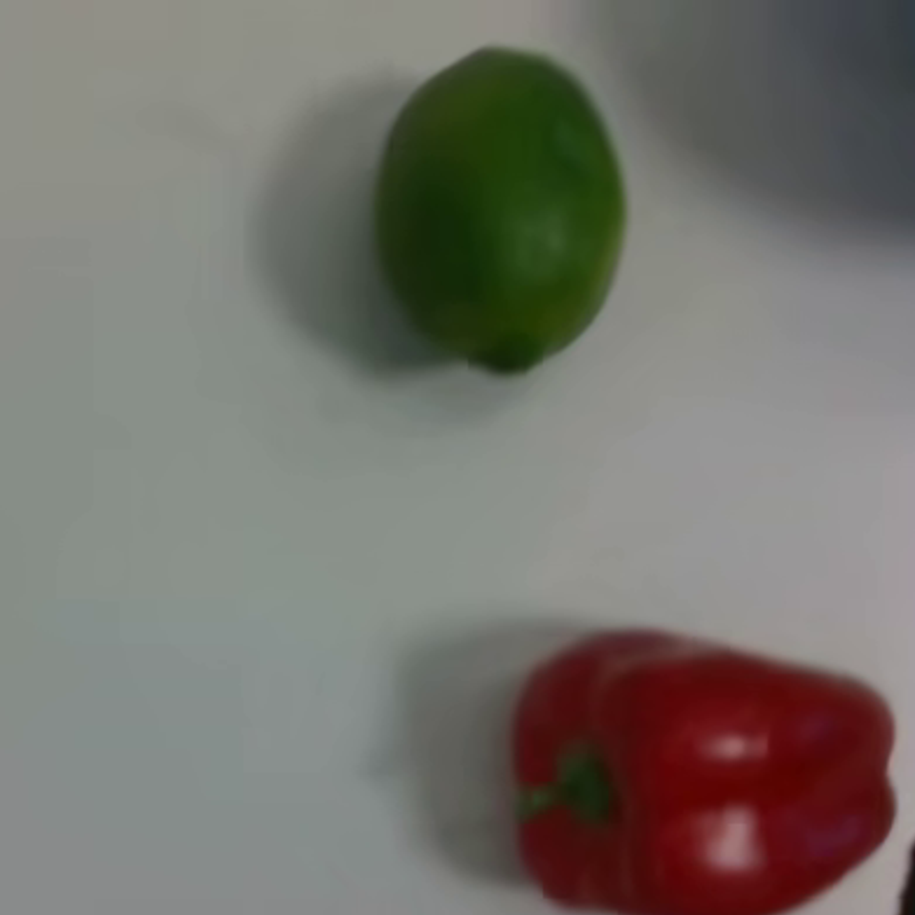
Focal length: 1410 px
Question: If the picture were mirrored vertically, on which side of the green lime would the red bell pepper at (x=703, y=782) show up, left or right?
A: right
B: left
Answer: A: right

Question: If y counts upward from the bottom of the image, does max(y of the green lime, y of the red bell pepper at (x=703, y=782)) equal the y of the green lime?
A: no
B: yes
Answer: B: yes

Question: Which way, leftward or rightward in the camera's view, must the red bell pepper at (x=703, y=782) be slid to knock into the green lime?
A: leftward
B: rightward
Answer: A: leftward

